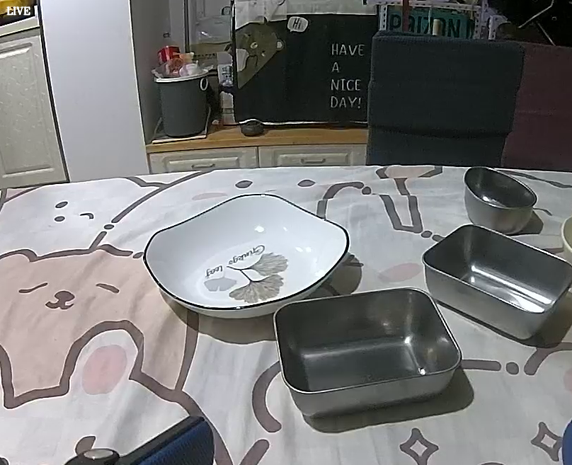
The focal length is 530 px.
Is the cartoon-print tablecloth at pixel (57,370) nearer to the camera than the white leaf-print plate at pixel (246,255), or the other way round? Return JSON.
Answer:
{"result": "cartoon-print tablecloth"}
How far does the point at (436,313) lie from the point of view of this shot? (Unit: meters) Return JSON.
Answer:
{"result_m": 0.42}
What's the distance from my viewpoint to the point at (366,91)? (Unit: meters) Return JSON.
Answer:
{"result_m": 2.24}
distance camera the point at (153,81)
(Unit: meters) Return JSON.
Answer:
{"result_m": 2.35}
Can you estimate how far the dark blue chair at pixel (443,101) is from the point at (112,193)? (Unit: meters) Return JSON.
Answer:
{"result_m": 0.90}
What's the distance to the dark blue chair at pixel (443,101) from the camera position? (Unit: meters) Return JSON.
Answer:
{"result_m": 1.30}
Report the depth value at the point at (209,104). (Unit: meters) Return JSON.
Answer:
{"result_m": 2.43}
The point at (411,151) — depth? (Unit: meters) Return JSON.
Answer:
{"result_m": 1.40}
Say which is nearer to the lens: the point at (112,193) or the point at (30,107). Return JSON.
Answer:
{"result": "point at (112,193)"}
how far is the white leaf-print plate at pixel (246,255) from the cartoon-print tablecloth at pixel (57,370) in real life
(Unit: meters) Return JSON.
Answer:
{"result_m": 0.24}
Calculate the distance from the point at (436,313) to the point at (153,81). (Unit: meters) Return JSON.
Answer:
{"result_m": 2.21}
